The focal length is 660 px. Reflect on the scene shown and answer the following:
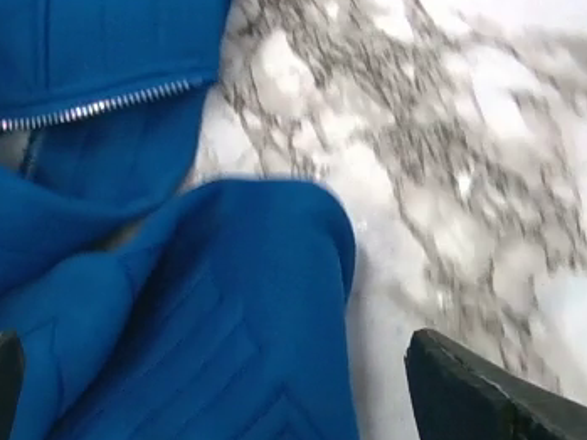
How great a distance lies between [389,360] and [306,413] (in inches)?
1.67

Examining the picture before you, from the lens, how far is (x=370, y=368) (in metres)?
0.23

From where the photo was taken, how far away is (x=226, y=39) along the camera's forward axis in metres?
0.28

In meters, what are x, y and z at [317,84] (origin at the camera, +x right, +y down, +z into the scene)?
(0.009, -0.052, 0.261)

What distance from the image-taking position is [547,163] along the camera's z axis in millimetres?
232

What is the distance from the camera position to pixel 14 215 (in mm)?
216

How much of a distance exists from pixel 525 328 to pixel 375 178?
7.3 centimetres

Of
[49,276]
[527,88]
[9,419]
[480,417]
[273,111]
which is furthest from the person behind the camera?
[273,111]

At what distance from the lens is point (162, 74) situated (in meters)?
0.26

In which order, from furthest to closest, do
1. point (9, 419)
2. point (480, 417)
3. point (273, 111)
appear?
point (273, 111)
point (9, 419)
point (480, 417)

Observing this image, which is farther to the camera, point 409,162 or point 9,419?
point 409,162

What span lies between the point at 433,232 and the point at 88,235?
121mm

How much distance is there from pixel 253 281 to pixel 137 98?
0.09 metres

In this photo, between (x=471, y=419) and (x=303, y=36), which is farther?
(x=303, y=36)

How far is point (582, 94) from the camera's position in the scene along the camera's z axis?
0.24 m

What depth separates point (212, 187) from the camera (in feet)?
0.74

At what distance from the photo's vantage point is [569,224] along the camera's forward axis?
0.23 meters

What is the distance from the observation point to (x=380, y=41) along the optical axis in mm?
260

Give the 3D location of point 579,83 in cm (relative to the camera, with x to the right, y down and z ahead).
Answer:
(9.8, -4.7, 23.7)

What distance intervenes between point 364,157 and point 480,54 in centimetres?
5.5

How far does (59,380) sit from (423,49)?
0.17 metres

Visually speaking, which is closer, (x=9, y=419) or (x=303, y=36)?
(x=9, y=419)

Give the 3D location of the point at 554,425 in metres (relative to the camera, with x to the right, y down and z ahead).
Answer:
(0.035, 0.028, 0.089)
